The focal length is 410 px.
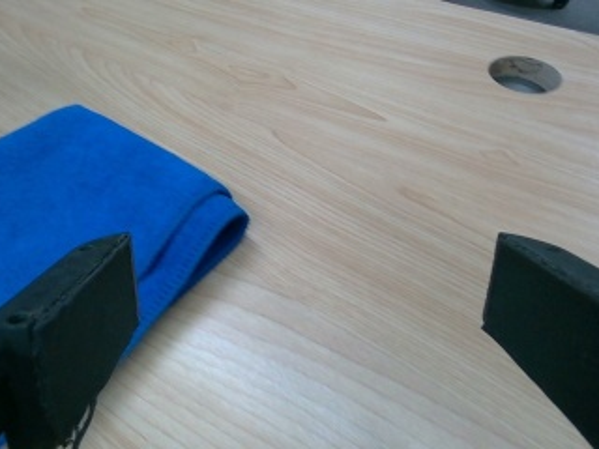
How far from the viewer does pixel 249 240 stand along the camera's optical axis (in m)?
0.215

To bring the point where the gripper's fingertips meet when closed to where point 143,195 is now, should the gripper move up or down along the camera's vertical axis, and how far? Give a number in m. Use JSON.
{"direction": "up", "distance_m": 0.021}

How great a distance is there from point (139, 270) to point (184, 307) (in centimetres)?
2.7

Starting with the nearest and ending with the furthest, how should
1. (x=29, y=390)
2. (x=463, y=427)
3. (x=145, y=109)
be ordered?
(x=29, y=390) → (x=463, y=427) → (x=145, y=109)

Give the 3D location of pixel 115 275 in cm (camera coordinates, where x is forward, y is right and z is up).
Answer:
(8.1, -3.8, -1.1)

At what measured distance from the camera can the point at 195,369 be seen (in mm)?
173

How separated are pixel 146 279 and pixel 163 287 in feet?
0.035

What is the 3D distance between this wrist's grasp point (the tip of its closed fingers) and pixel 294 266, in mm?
94

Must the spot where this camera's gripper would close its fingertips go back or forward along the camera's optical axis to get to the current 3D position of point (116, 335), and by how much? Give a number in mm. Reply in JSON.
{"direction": "back", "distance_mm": 31}

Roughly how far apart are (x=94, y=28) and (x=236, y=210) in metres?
0.289

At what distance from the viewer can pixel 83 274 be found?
7.2 cm

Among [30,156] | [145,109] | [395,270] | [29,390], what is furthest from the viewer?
[145,109]

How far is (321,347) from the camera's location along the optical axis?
7.08 inches

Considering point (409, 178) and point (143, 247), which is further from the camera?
point (409, 178)

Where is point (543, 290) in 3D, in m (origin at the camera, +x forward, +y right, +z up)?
(0.081, 0.047, -0.013)

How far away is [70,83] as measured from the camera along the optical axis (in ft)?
1.010

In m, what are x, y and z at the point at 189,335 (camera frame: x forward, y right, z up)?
(0.182, -0.050, -0.051)

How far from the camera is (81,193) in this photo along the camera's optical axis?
215 mm

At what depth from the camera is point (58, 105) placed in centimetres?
29.0

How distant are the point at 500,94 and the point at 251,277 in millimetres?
222

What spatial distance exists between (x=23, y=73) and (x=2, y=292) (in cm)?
22.4

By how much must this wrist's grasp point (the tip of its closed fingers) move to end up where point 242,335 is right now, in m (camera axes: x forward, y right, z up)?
(0.070, -0.028, -0.044)

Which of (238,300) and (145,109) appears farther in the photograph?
(145,109)

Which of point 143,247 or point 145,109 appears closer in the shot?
point 143,247

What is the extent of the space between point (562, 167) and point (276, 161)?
6.70 inches

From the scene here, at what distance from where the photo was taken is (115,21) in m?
0.370

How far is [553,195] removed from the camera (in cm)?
23.5
